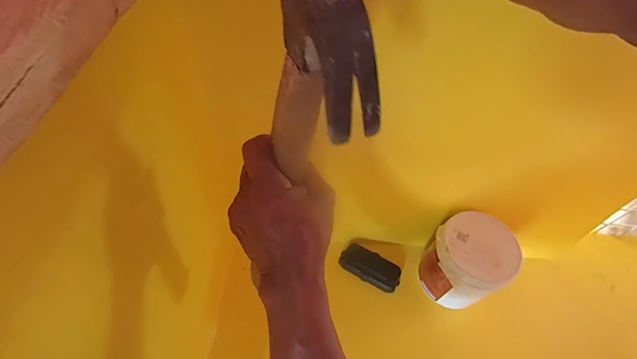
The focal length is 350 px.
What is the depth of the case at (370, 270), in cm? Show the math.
Edge pixels: (342, 250), (398, 284)
True span ~ 11.5 cm
Span in pixels = sqrt((398 - 342)**2 + (284 - 250)**2) = 66 px
Distance from the camera = focal length * true span / span in pixels = 350 * 11.5 / 66 = 61.0 cm
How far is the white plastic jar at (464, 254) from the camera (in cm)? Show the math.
Edge pixels: (421, 285), (513, 233)
True span ~ 16.5 cm
Span in pixels = sqrt((513 - 421)**2 + (285 - 233)**2) = 106 px
Distance from the camera = focal length * true span / span in pixels = 350 * 16.5 / 106 = 54.5 cm
